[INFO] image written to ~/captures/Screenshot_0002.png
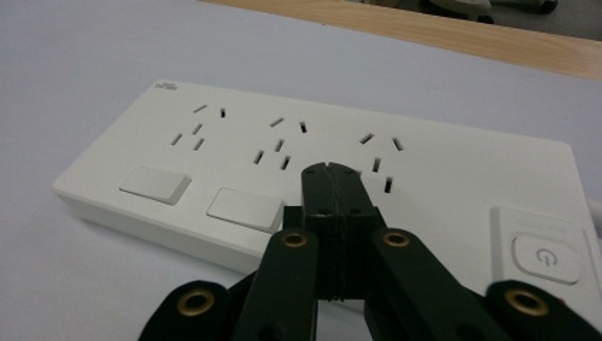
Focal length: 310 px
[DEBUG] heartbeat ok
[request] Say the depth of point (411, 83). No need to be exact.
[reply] Approximately 200 mm
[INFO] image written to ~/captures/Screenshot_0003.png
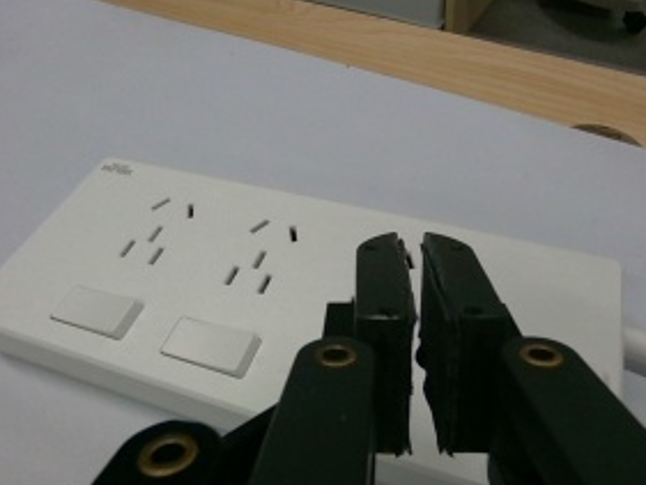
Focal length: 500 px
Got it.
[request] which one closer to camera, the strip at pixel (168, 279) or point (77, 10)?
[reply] The strip at pixel (168, 279)
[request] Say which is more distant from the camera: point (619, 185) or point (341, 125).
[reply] Point (341, 125)
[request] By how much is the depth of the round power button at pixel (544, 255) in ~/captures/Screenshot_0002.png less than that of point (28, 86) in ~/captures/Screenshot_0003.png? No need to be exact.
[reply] 222 mm
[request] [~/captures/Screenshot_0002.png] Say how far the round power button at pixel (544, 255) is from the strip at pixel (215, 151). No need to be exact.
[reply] Approximately 129 mm
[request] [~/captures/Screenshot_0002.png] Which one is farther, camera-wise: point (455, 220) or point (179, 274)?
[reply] Point (179, 274)
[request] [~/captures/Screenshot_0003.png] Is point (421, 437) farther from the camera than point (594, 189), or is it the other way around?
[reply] Point (594, 189)
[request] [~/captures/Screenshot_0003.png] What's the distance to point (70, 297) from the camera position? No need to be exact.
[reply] Approximately 176 mm
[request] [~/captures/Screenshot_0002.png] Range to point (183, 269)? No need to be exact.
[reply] Approximately 131 mm
